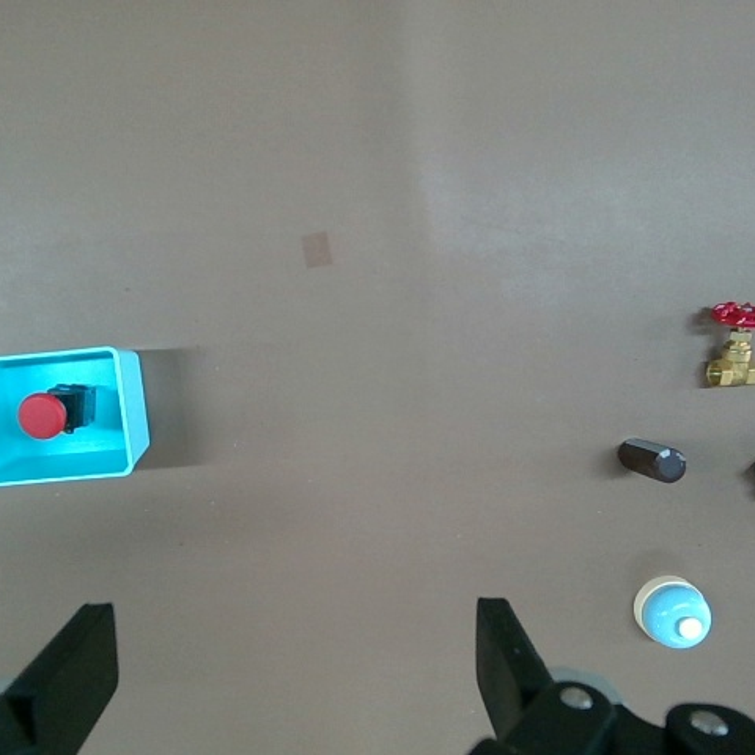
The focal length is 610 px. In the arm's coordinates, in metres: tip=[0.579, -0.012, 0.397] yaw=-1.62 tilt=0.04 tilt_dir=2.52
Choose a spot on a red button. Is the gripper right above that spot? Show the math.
Red button: at (41, 409)
Going straight down, the gripper lands at: (338, 396)
Error right in the picture ≈ -0.237 m
Error up in the picture ≈ 0.006 m (measured parallel to the ground, though from here the point appears below the landing spot)
Picture right, in the arm's axes = (cos(yaw), sin(yaw)) = (cos(-1.62), sin(-1.62)) = (-0.049, -0.999)
Picture up, in the arm's axes = (-sin(yaw), cos(yaw)) = (0.999, -0.049)
Move = error right × picture right + error up × picture up = -0.237 × (-0.049, -0.999) + 0.006 × (0.999, -0.049) = (0.018, 0.236) m
Goal = tip + move = (0.579, -0.012) + (0.018, 0.236) = (0.597, 0.224) m
Distance to move = √(0.018² + 0.236²) = 0.237 m
Lined up (within 0.02 m)? 0.237 ≥ 0.02, so no
